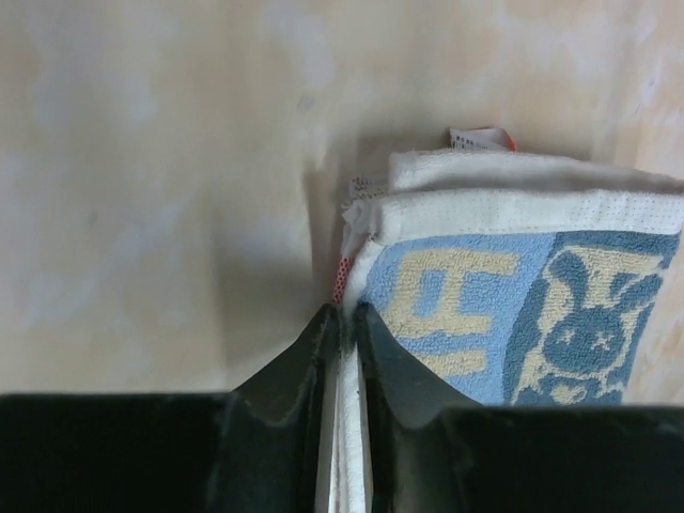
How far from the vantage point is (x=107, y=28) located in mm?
107

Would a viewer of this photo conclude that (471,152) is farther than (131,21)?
Yes

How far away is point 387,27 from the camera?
0.444ft

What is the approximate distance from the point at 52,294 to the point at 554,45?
17.8 centimetres

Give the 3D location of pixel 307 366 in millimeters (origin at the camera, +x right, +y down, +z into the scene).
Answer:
(-7, 22, 94)

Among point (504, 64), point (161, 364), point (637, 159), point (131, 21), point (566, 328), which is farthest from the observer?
point (637, 159)

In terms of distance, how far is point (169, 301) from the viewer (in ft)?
0.430

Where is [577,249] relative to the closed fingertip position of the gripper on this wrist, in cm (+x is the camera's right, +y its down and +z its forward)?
(8.3, -2.2, 1.5)

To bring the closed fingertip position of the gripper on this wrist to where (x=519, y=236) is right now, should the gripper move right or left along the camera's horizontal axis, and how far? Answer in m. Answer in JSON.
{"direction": "right", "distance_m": 0.060}

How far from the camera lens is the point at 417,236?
0.464 feet

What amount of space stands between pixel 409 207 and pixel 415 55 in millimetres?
48

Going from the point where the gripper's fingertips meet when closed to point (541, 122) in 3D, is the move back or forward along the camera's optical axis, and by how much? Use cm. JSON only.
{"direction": "forward", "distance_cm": 2.1}

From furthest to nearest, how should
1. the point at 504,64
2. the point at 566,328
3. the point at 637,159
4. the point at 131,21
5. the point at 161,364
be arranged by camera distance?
the point at 637,159 → the point at 566,328 → the point at 504,64 → the point at 161,364 → the point at 131,21

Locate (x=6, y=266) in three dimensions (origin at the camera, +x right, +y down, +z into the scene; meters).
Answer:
(-0.082, 0.002, 0.112)

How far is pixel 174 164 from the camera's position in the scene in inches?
4.78

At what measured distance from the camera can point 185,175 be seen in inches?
4.86

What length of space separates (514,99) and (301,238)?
91 millimetres

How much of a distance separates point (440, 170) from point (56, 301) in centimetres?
11.4

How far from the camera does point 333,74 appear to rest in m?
0.133

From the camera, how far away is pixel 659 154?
0.671 feet

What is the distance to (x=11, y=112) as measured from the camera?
10.4cm

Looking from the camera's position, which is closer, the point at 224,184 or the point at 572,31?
the point at 224,184

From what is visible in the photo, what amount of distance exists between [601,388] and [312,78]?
17.1cm

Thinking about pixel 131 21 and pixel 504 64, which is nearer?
pixel 131 21

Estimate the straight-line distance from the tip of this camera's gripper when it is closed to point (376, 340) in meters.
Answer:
0.039

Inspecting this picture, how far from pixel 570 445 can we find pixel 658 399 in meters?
0.295

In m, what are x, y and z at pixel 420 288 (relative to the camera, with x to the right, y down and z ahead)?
(0.026, 0.011, 0.155)
